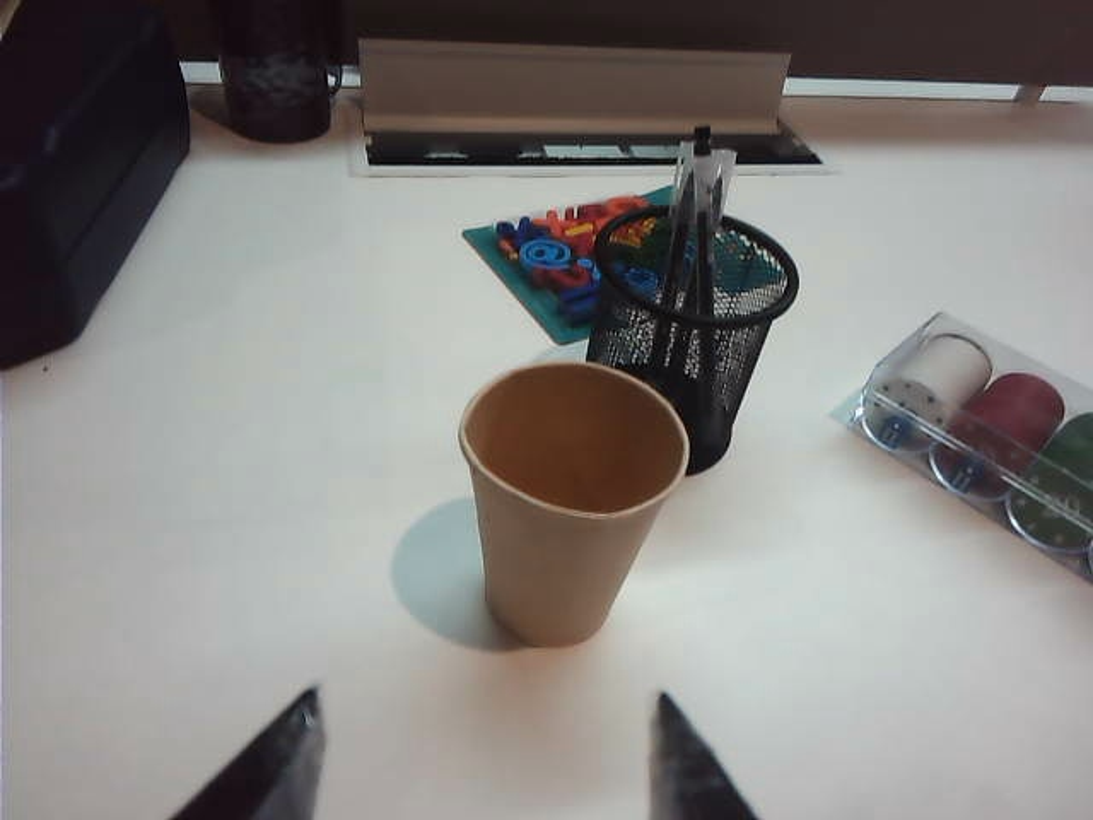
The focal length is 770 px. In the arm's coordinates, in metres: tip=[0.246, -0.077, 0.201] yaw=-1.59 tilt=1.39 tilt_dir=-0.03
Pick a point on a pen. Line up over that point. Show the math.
Pen: pixel (701, 152)
Going straight down, the gripper lands: below the picture
Gap right in the picture: about 0.068 m
Gap up in the picture: about 0.281 m
Picture right, in the arm's axes = (cos(yaw), sin(yaw)) = (cos(-1.59), sin(-1.59)) = (-0.019, -1.000)
Picture up, in the arm's axes = (-sin(yaw), cos(yaw)) = (1.000, -0.019)
Move = gap right * picture right + gap up * picture up = 0.068 * (-0.019, -1.000) + 0.281 * (1.000, -0.019) = (0.280, -0.073) m
Target = tip + move = (0.246, -0.077) + (0.280, -0.073) = (0.526, -0.150) m
Distance to move = sqrt(0.280^2 + (-0.073)^2) = 0.289 m
Lined up already (within 0.02 m)? 0.289 >= 0.02, so no
